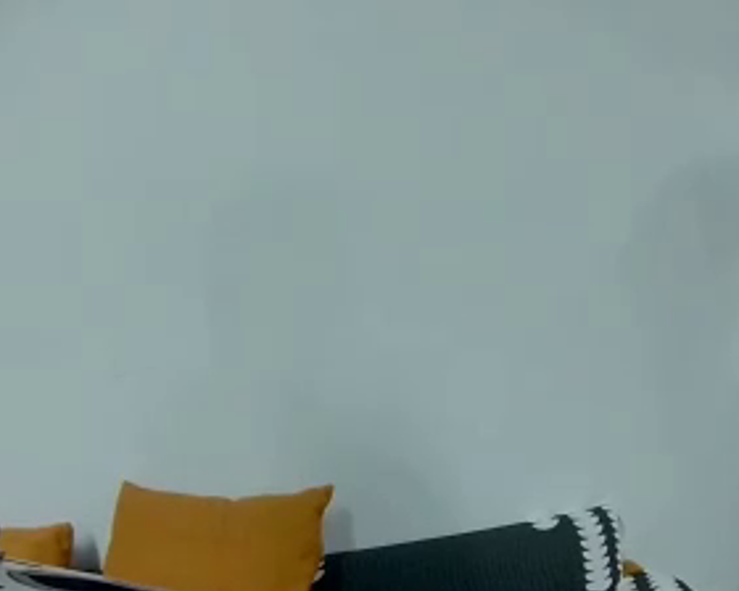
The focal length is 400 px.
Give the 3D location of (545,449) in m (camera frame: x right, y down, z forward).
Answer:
(0.298, 0.243, 0.603)

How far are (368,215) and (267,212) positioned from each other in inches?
6.44

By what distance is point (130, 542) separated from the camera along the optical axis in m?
0.481

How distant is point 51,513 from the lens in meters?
0.586

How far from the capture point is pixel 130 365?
2.064 feet

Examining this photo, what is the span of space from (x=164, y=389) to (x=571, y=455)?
2.326 ft

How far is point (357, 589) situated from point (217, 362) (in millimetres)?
439

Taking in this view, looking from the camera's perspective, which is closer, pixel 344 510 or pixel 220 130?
pixel 344 510

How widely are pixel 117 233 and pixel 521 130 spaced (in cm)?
72.5

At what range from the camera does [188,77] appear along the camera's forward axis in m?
0.709

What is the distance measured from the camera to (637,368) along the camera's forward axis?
0.621m

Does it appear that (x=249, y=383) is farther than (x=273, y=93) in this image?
No

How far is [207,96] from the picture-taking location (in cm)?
70.0

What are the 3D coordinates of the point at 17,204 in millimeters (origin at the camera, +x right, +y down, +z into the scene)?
(-723, -237, 686)

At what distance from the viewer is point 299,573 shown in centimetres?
43.1

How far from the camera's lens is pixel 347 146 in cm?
67.8

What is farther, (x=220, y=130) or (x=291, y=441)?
(x=220, y=130)

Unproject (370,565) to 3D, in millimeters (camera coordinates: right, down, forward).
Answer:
(8, 429, 541)

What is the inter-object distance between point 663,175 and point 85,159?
1076 mm

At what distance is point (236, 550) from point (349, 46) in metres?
0.853

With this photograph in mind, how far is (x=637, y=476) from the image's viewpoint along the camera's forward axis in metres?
0.593
